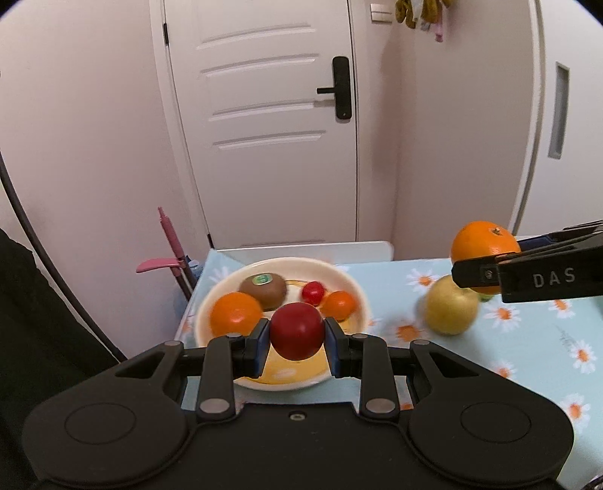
camera-to-spot at x=92, y=215 distance - 639 mm
camera-to-spot at x=104, y=246 distance - 701 mm
camera-to-spot at x=320, y=300 distance - 342 mm
camera-to-spot at x=113, y=127 distance - 695 mm
camera-to-spot at x=248, y=186 distance - 1256 mm
camera-to-spot at x=393, y=180 distance - 1215 mm
